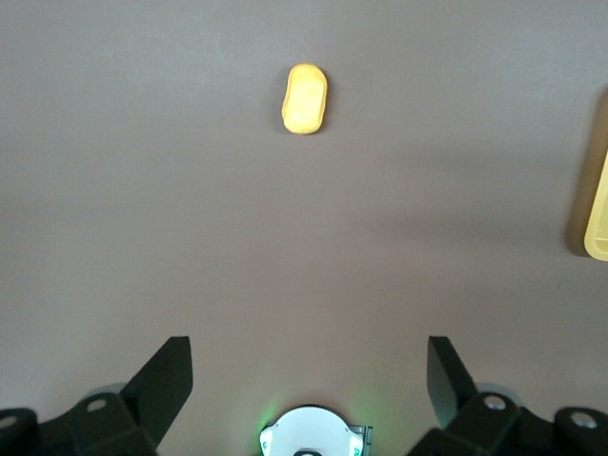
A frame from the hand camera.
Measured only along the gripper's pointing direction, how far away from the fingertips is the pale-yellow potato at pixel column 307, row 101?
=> Estimated 38.6 cm.
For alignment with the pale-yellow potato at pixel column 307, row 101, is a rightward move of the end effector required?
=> no
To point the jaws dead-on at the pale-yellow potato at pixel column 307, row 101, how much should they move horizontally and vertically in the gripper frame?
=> The gripper should go 2.7 cm to the left and 17.6 cm up.
